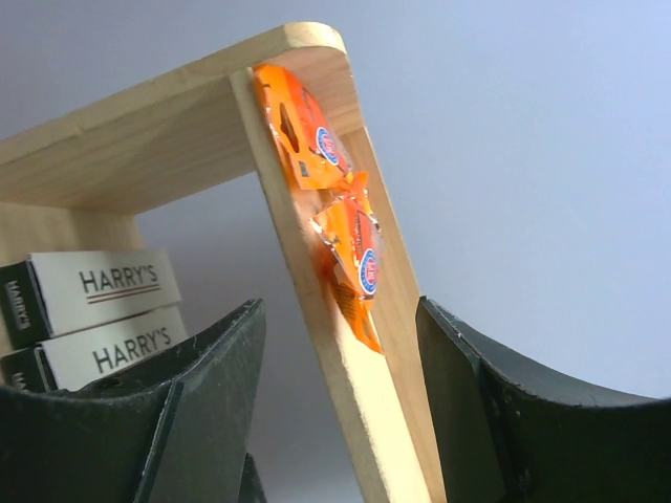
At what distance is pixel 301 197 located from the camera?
225mm

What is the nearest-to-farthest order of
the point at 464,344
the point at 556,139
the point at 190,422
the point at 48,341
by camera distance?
1. the point at 190,422
2. the point at 464,344
3. the point at 48,341
4. the point at 556,139

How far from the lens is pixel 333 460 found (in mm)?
474

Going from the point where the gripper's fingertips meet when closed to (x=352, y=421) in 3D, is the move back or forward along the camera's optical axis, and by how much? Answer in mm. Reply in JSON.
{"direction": "forward", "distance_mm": 71}

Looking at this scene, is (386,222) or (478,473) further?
(386,222)

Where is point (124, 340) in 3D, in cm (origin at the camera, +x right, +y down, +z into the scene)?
(-17.1, 6.4, 31.9)

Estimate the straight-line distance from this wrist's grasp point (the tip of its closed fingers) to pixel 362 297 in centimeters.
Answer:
5.3

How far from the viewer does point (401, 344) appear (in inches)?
15.69

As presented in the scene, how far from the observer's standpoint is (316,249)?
0.224 metres

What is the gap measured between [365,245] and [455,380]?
0.127 m

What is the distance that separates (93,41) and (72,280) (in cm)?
42.3

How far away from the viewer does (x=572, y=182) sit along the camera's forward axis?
0.453 meters

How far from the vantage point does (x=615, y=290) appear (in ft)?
1.447

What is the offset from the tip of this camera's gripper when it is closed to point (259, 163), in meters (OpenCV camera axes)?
(-0.044, -0.068, 0.071)

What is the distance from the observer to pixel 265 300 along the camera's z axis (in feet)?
1.602

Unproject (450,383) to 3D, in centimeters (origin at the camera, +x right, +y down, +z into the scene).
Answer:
(2.7, 3.2, 10.4)

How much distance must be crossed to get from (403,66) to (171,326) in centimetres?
38.9

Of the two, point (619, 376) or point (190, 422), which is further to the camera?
point (619, 376)

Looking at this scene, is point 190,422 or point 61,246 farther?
point 61,246

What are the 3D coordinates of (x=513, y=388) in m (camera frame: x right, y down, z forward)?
(0.028, 0.022, 0.069)

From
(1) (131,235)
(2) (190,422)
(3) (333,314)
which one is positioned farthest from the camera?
(1) (131,235)

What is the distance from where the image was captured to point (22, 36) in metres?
0.559

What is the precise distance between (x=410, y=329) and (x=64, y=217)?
12.64 inches

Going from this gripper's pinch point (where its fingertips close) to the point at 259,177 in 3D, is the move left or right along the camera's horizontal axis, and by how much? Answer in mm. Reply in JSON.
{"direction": "left", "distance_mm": 44}

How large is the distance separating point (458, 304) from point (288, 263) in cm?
29.7

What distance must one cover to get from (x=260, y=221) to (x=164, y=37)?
28.0 cm

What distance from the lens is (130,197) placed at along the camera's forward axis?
0.373 meters
